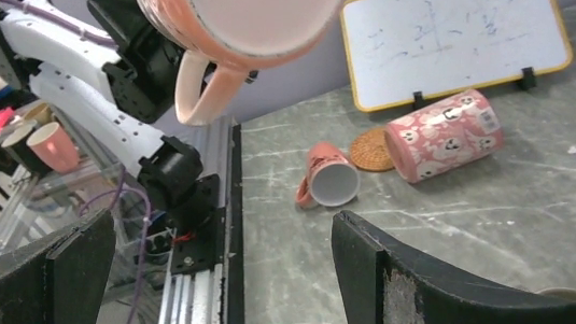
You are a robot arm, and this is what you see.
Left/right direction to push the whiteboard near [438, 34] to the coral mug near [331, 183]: left.
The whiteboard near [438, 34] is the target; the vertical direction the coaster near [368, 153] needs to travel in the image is up.
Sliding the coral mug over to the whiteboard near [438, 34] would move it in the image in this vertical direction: up.
